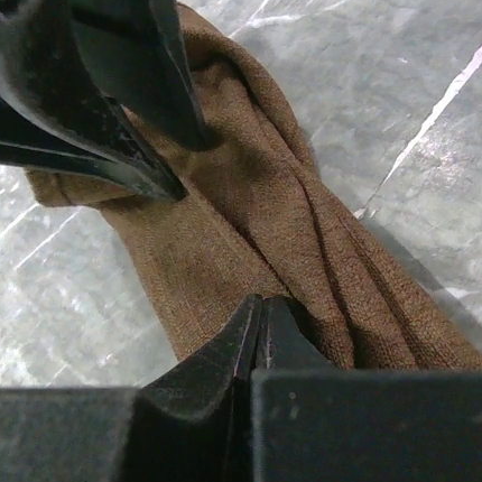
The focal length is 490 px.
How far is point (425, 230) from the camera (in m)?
0.149
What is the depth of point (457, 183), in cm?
14.8
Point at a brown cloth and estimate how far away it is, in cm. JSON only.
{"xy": [261, 235], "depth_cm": 16.2}
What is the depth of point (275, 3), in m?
0.219
